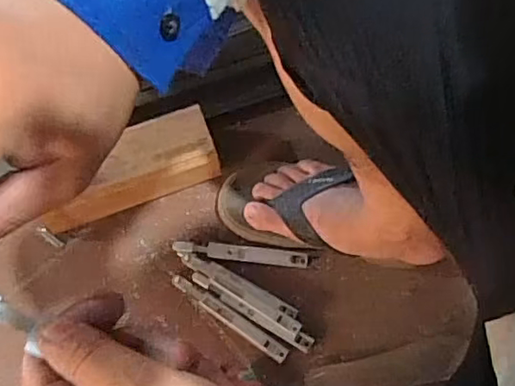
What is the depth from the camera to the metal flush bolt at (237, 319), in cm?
77.1
